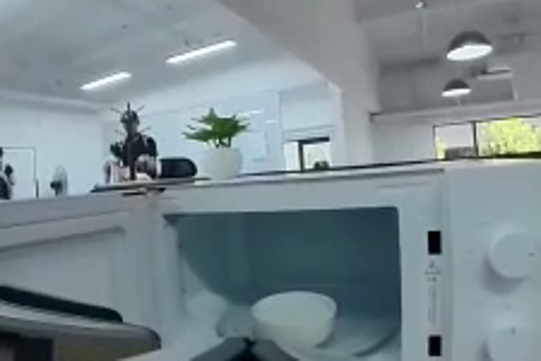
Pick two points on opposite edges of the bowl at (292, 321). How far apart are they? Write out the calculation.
Real span ≈ 9.0 cm
Edges: (256, 321), (335, 321)
Apparent span = 335 − 256 = 79 px
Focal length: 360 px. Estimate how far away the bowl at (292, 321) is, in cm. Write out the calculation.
Depth = focal length × real span / apparent span = 360 × 9.0 / 79 = 41.0 cm
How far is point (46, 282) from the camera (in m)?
0.319
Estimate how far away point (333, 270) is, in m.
0.610
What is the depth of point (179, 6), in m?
4.376
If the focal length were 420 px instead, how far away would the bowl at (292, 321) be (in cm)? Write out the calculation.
Depth = focal length × real span / apparent span = 420 × 9.0 / 79 = 47.8 cm
